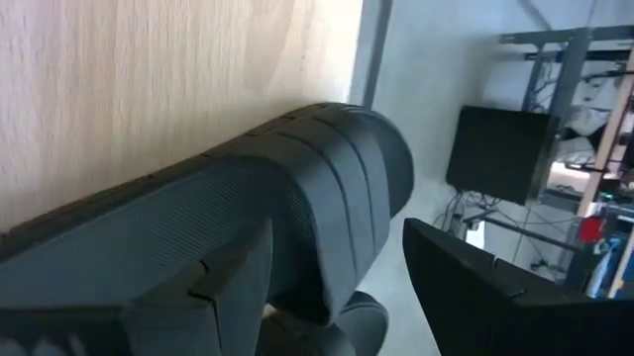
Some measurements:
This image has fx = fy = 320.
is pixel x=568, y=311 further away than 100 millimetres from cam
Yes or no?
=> No.
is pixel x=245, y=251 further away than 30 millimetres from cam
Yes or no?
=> Yes.
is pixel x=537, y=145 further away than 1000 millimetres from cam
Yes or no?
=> Yes.
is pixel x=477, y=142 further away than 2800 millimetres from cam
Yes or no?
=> No.
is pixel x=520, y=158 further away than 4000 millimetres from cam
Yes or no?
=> No.
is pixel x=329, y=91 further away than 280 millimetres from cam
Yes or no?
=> No.
